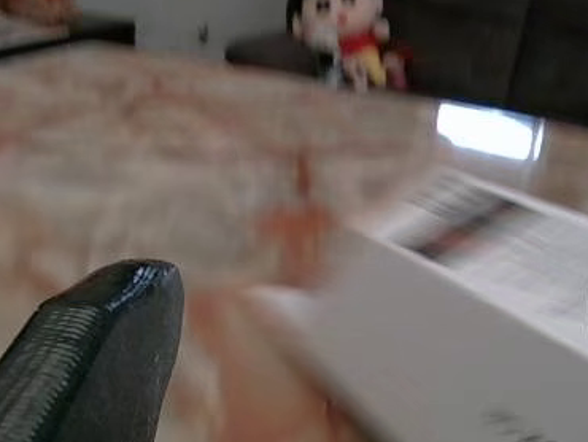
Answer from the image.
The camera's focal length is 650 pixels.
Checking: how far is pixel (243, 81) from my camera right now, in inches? 28.6 inches, roughly.
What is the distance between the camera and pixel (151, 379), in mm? Approximately 89 millimeters.
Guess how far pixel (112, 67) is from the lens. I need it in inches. It's about 28.1 inches away.
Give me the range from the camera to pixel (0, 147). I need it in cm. Maybe 45.9 centimeters.
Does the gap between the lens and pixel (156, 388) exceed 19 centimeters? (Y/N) N
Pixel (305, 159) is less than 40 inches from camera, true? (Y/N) Y
